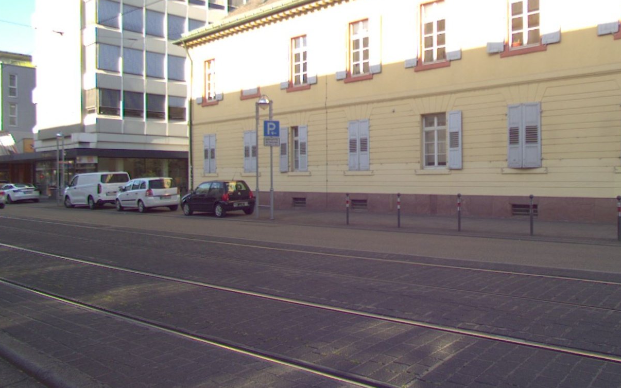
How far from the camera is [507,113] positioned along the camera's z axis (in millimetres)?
16213

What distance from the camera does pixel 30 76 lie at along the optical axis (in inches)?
2156

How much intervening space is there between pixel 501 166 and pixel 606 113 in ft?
11.7

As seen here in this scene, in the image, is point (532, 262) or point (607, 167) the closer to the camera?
point (532, 262)

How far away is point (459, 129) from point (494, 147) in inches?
56.3

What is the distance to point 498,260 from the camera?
28.8 ft

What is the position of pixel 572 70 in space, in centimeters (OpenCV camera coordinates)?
(792, -360, 1460)

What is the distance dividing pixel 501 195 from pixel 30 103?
52218 millimetres

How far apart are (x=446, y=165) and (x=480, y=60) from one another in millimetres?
4730

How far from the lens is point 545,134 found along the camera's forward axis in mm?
15349

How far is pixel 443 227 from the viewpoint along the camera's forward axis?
15001mm

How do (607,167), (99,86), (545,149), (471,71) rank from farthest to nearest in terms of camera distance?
(99,86) > (471,71) > (545,149) > (607,167)

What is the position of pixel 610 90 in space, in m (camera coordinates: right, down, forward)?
(8.71, -2.90, 13.96)

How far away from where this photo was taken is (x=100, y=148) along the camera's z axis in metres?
39.3

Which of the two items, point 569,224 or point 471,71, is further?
point 471,71

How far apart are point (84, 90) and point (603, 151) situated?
3663 centimetres

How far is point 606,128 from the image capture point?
1411 centimetres

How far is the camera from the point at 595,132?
14.3 meters

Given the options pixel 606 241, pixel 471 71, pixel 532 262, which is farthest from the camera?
pixel 471 71

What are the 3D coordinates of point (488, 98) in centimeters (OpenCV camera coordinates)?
(601, -313, 1666)

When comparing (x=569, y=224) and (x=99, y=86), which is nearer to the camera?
(x=569, y=224)

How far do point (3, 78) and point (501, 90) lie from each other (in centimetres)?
5205

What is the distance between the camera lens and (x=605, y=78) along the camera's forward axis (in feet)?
46.0
